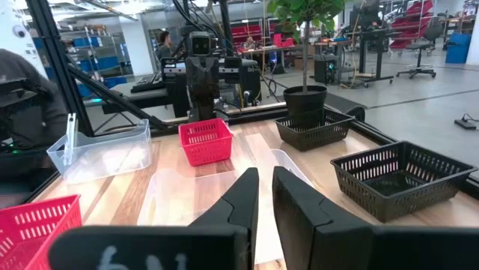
The real-world distance between the black basket located at column 397, row 177 and the red basket located at column 34, row 222 is approximately 58.0 cm.
Edge to edge, the black basket located at column 397, row 177 spans 16.2 cm.
